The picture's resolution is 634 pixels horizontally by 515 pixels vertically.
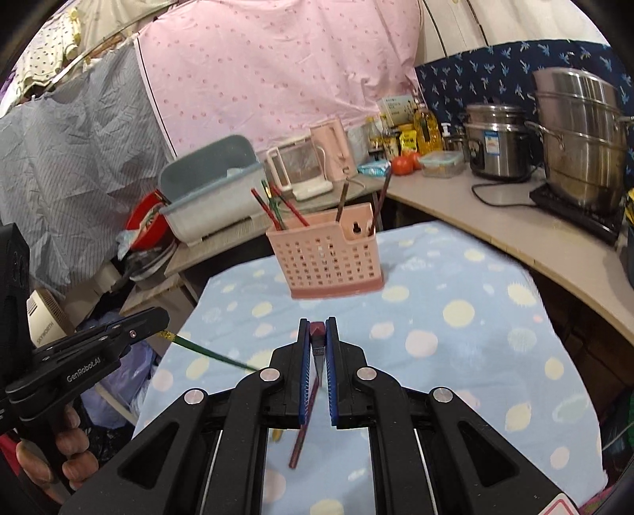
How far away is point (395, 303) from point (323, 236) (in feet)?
0.542

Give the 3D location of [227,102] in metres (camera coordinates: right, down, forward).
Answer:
(-0.384, -0.694, 0.814)

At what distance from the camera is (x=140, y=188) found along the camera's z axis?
886 mm

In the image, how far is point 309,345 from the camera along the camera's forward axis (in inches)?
3.93

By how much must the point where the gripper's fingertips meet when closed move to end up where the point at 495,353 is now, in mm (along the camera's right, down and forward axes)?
(234, 80, 122)

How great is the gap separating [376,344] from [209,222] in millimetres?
697

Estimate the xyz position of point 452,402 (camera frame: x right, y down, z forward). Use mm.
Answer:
(43, 43, 61)

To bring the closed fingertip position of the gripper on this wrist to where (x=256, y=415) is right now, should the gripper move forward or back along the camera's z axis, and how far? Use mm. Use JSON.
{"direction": "back", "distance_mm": 68}

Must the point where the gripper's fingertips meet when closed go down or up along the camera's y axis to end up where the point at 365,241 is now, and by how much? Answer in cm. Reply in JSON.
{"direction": "up", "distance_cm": 7.8}

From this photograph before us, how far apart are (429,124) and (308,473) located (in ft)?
3.693

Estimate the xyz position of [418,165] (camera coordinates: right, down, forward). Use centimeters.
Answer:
(40.6, -41.2, 88.8)

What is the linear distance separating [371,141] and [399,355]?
109.3cm

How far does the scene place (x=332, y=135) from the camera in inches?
33.20

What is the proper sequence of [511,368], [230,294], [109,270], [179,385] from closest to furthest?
[511,368] < [179,385] < [230,294] < [109,270]

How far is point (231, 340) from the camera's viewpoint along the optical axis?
1.422 ft

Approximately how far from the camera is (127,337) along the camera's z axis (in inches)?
4.86

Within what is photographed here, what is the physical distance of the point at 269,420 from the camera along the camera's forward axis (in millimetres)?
66

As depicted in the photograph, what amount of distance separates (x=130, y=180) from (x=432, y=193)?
48.20 inches

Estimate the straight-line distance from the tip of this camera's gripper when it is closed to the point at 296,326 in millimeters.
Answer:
303

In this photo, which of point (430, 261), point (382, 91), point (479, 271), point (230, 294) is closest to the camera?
point (479, 271)

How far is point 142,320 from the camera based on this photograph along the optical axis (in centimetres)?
14.4

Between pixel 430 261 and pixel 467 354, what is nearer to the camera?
pixel 467 354

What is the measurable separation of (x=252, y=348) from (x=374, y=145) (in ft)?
3.535

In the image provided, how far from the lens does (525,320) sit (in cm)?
26.8

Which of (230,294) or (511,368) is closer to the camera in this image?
(511,368)

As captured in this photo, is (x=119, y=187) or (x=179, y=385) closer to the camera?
(x=179, y=385)

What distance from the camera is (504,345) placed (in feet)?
0.833
